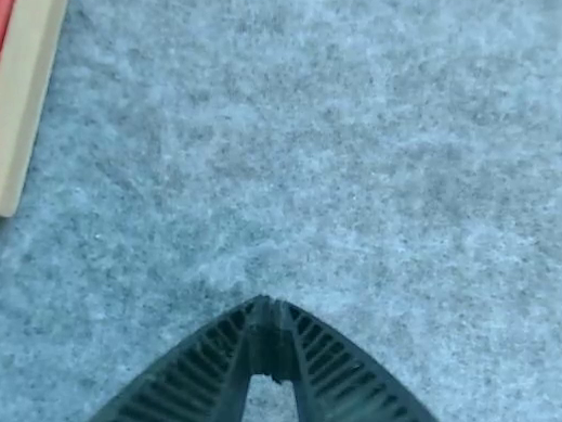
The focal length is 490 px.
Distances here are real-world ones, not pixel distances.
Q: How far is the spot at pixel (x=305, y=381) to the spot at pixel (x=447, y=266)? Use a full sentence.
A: The real-world distance between the spot at pixel (x=305, y=381) and the spot at pixel (x=447, y=266) is approximately 6.3 centimeters.
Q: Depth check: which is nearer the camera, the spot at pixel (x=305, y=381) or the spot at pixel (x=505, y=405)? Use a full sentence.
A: Between the spot at pixel (x=305, y=381) and the spot at pixel (x=505, y=405), the one closer to the camera is the spot at pixel (x=305, y=381).
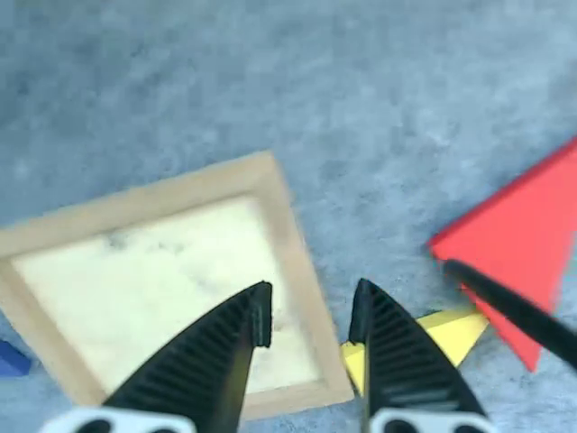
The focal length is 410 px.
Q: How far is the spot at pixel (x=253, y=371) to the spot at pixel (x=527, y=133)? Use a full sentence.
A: The real-world distance between the spot at pixel (x=253, y=371) and the spot at pixel (x=527, y=133) is approximately 14.9 centimeters.
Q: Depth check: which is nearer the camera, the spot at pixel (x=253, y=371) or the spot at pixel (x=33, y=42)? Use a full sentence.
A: Between the spot at pixel (x=253, y=371) and the spot at pixel (x=33, y=42), the one closer to the camera is the spot at pixel (x=33, y=42).
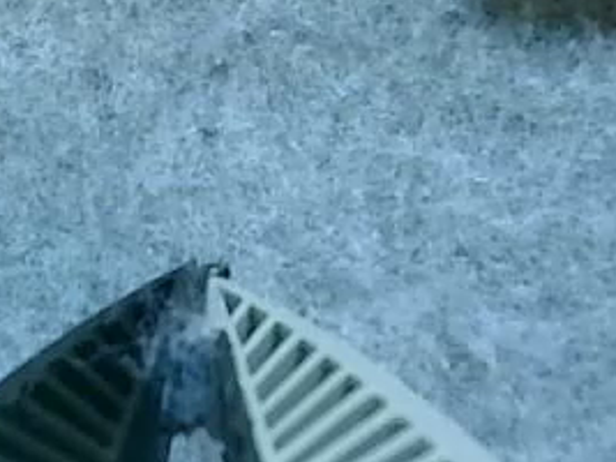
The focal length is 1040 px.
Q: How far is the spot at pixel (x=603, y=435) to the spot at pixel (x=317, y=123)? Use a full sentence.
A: The real-world distance between the spot at pixel (x=603, y=435) and the spot at pixel (x=317, y=123) is approximately 5.2 centimeters.
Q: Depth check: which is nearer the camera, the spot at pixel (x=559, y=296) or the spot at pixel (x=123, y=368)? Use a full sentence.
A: Between the spot at pixel (x=559, y=296) and the spot at pixel (x=123, y=368), the one closer to the camera is the spot at pixel (x=123, y=368).
